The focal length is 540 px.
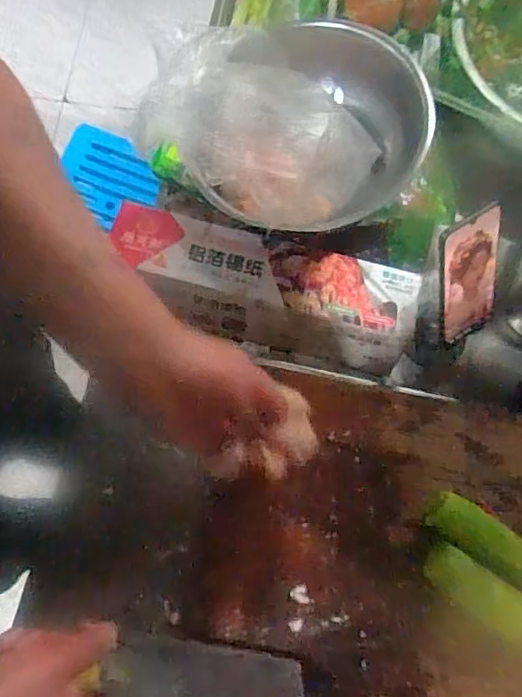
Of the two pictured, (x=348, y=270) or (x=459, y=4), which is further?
(x=459, y=4)

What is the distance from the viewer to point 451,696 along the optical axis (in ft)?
1.58

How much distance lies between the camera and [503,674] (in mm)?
485

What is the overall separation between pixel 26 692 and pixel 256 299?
1.247 ft

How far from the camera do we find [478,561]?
19.68 inches

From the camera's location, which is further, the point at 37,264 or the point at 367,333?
the point at 367,333

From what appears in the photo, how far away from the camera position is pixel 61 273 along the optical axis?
1.095 feet

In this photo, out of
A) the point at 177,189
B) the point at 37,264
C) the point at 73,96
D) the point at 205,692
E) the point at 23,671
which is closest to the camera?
the point at 37,264

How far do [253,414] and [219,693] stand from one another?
0.854ft

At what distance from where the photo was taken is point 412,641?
49.2 cm

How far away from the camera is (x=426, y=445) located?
54.9cm

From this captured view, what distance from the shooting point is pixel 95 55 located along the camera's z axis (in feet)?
4.93

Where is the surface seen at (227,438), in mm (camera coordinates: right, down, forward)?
(-26, 69, 417)

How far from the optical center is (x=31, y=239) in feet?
1.04

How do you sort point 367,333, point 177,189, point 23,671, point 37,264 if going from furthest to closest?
1. point 177,189
2. point 367,333
3. point 23,671
4. point 37,264

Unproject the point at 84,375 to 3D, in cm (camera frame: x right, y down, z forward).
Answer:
(-11.8, 1.8, 36.2)

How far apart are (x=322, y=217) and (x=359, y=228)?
0.138ft

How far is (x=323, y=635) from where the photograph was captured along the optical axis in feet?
1.63

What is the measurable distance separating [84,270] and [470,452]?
16.44 inches

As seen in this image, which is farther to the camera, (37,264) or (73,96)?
(73,96)

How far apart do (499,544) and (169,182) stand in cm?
53.4

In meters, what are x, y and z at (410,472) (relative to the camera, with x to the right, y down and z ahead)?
(0.149, 0.123, 0.539)

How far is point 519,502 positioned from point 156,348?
0.39 metres
